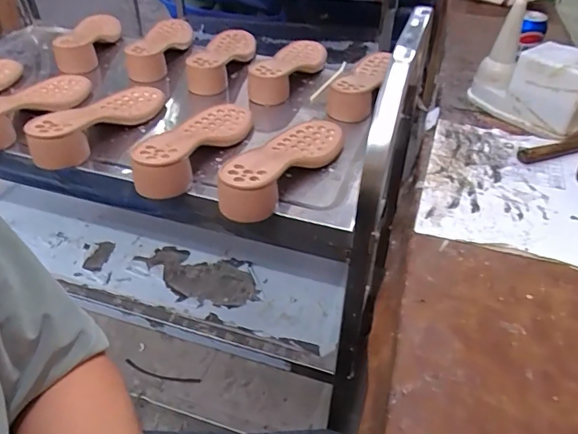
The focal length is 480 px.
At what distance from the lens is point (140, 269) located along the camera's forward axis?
0.866 m

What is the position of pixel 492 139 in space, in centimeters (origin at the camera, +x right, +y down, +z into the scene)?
(32.5, -12.4, 75.1)

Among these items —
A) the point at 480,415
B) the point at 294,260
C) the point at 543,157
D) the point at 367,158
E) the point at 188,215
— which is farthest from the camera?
the point at 294,260

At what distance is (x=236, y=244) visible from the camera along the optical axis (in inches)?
35.18

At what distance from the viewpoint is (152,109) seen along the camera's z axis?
0.757 metres

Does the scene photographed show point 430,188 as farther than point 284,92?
No

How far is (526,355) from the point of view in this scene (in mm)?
449

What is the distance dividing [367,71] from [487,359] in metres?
0.596

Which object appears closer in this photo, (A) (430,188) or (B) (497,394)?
(B) (497,394)

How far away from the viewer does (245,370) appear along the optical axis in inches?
40.89

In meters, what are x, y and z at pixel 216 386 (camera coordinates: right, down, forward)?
(-0.153, 0.357, 1.015)

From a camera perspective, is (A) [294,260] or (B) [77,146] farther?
(A) [294,260]

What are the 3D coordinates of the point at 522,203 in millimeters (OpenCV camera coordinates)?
(311, -18, 628)

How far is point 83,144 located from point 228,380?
0.613 metres

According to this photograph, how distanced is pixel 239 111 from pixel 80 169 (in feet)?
0.798

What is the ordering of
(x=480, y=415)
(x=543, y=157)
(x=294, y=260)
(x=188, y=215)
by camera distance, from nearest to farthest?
1. (x=480, y=415)
2. (x=188, y=215)
3. (x=543, y=157)
4. (x=294, y=260)

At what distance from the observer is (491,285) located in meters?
0.517

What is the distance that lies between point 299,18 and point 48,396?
208.8 cm

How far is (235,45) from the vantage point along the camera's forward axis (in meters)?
0.957

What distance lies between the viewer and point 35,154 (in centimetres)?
60.3

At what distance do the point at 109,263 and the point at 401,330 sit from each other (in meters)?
0.607

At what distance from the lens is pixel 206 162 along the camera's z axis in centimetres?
63.5

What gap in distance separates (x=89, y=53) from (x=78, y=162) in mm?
359
